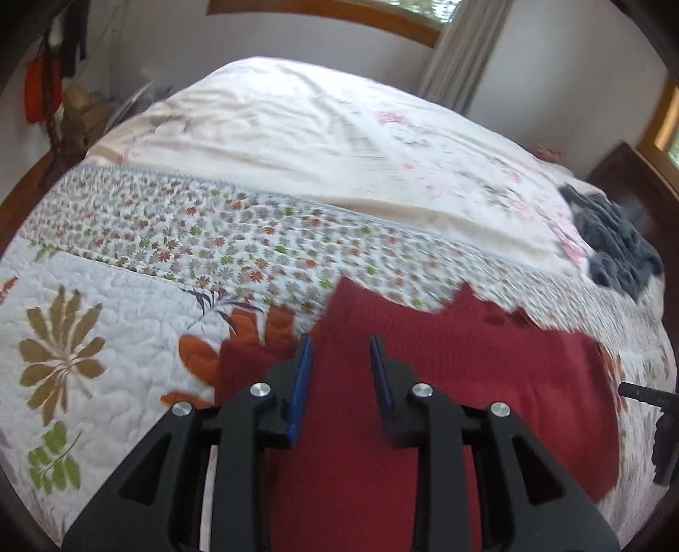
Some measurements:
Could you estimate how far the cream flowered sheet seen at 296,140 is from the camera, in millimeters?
The z-distance from the camera to the cream flowered sheet seen at 296,140 is 428mm.
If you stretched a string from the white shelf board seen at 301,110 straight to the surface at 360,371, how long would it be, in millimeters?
I don't see a white shelf board.
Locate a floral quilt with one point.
127,306
